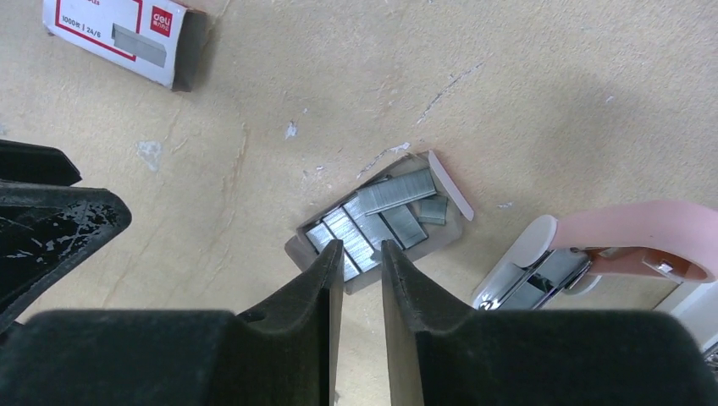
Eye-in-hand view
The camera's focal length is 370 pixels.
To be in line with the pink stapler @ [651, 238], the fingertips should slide 8.0 centimetres to the right.
